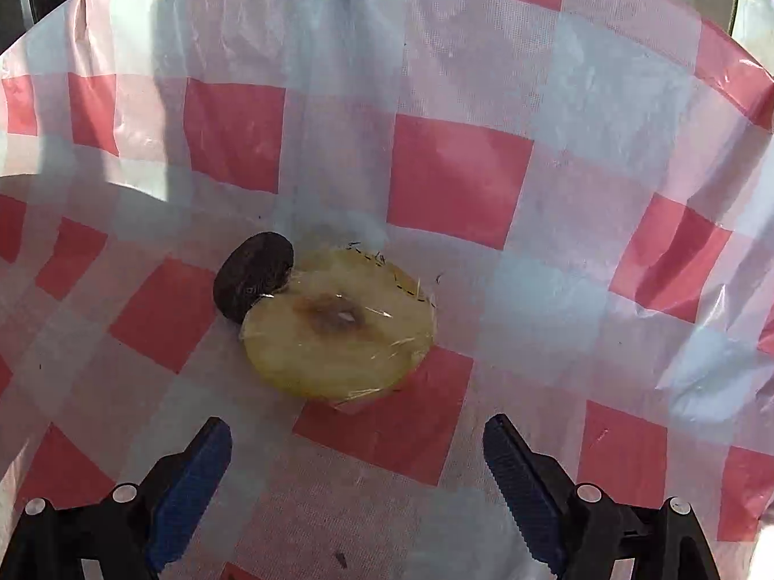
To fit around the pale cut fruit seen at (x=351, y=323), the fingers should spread 6 cm.
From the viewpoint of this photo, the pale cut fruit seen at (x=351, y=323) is 12 cm away.
